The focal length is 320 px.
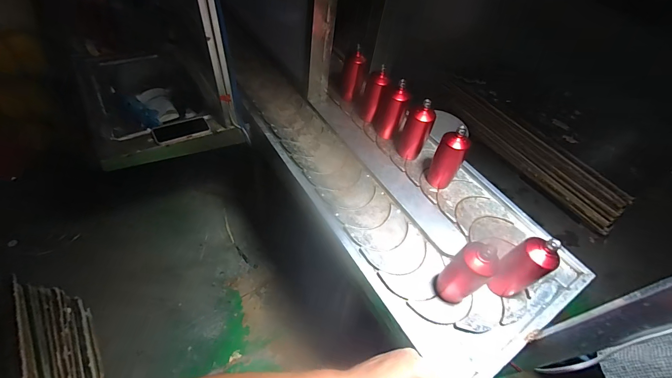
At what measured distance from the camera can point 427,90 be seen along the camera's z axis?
7.232 feet

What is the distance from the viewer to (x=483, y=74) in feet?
6.43

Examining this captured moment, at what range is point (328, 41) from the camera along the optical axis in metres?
1.04

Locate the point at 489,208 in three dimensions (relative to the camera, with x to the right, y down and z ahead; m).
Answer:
(0.458, 0.058, 0.950)

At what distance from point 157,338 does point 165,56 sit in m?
1.10

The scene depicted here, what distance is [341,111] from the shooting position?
116.4 centimetres

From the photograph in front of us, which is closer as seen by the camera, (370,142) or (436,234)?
(436,234)

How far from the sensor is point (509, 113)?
75.03 inches

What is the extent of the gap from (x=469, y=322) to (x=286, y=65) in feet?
3.70

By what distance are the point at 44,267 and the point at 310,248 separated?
3.654ft

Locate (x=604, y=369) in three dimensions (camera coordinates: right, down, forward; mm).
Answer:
(767, 517, 910)

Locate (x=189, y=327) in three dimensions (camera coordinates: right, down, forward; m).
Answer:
(-0.580, 0.550, 1.260)

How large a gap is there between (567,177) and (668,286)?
1503 millimetres

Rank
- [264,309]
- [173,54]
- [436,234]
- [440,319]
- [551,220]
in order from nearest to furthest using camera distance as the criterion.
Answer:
[440,319] → [436,234] → [173,54] → [264,309] → [551,220]

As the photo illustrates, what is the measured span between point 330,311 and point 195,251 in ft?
2.20

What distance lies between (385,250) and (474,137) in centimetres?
153.7

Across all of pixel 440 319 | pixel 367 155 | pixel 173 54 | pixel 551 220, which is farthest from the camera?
pixel 551 220

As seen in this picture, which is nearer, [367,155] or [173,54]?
[367,155]

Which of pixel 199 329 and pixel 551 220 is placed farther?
pixel 551 220

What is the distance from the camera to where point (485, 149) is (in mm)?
2043

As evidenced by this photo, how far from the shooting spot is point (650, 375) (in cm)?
81.2

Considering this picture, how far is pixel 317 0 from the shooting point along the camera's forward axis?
919 millimetres

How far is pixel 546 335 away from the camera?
0.67 metres
